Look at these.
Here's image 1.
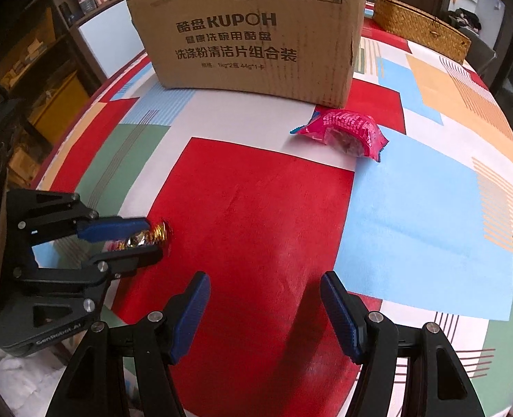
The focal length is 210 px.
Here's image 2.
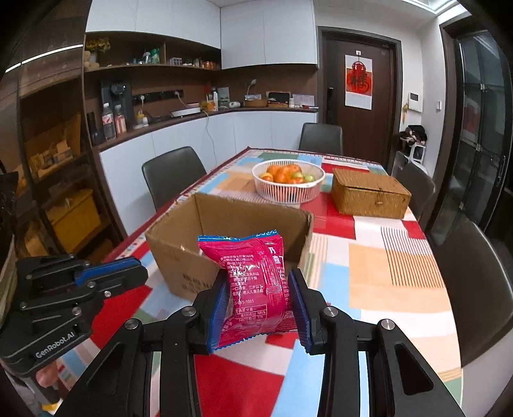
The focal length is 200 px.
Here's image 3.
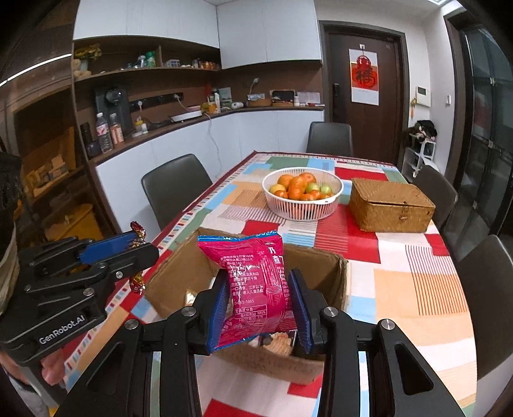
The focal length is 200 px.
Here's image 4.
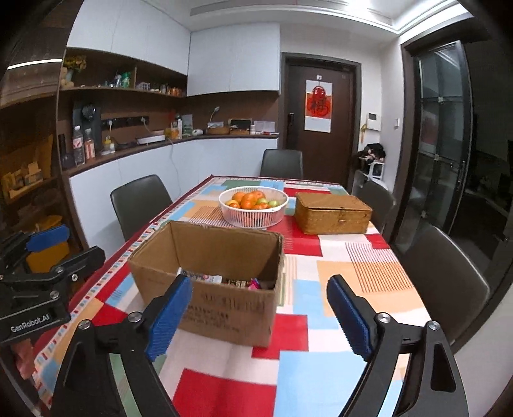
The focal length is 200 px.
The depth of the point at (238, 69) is one thousand five hundred ninety-three millimetres.
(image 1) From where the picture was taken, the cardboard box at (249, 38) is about one hundred forty millimetres away.
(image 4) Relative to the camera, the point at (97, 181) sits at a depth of eight hundred eleven millimetres.
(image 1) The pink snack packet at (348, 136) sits one hundred forty-one millimetres from the camera.
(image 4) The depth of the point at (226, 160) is two thousand sixty-three millimetres.
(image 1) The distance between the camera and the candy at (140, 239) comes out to one hundred forty-two millimetres.
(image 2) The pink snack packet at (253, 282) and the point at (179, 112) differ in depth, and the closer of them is the pink snack packet at (253, 282).
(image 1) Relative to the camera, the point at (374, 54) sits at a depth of two hundred thirty-seven millimetres.
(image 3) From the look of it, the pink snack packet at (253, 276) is one hundred three millimetres from the camera.
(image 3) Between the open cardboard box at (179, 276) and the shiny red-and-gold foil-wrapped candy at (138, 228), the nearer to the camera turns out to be the shiny red-and-gold foil-wrapped candy.
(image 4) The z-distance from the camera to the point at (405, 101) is one thousand two hundred twenty-nine millimetres.
